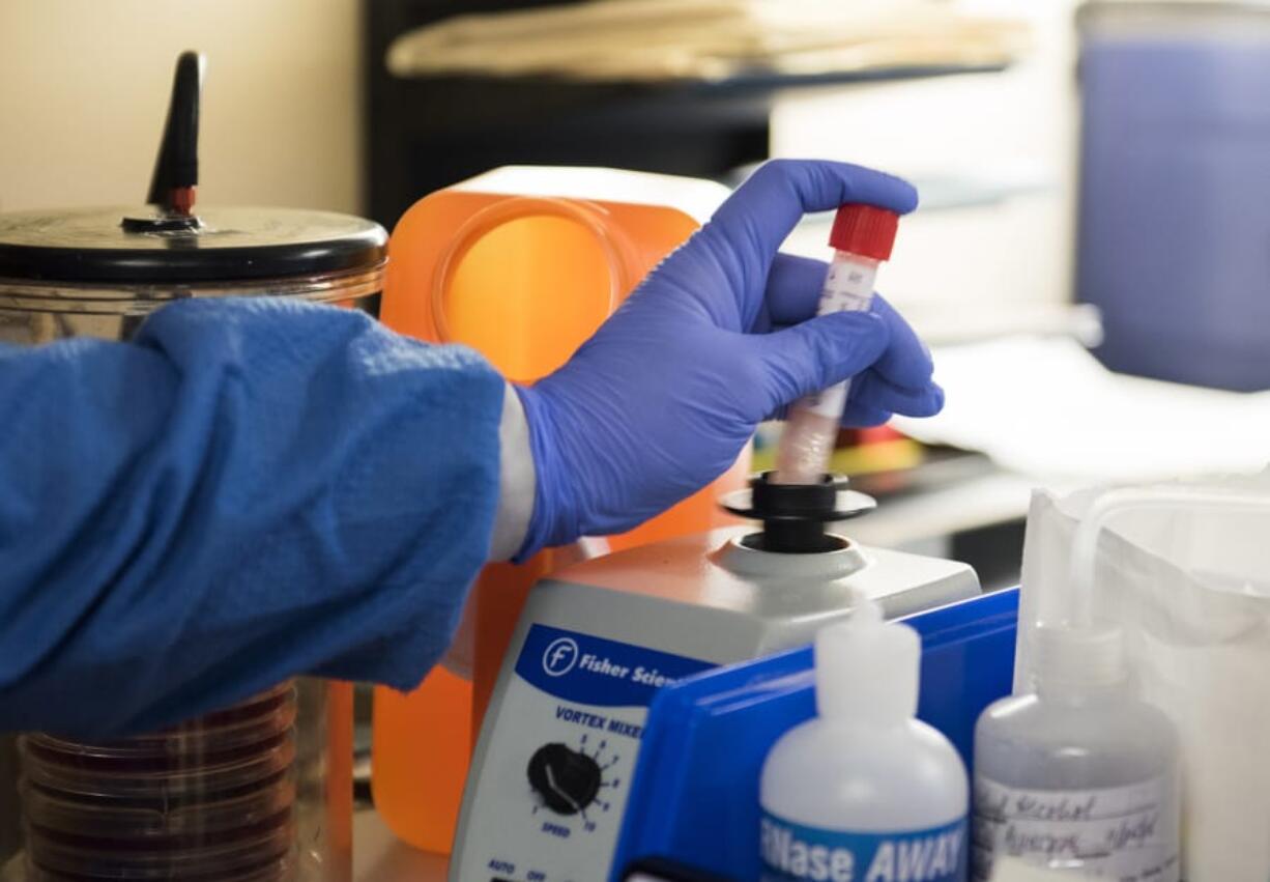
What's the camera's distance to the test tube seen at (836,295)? 937 millimetres
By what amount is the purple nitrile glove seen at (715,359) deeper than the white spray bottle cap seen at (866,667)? 179 millimetres
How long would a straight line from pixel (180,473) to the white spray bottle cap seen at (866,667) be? 217 millimetres
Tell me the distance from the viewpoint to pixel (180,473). 817 millimetres
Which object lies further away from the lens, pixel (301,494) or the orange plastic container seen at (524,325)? The orange plastic container seen at (524,325)
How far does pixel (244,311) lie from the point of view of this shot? 847 millimetres
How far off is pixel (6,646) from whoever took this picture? 824 millimetres
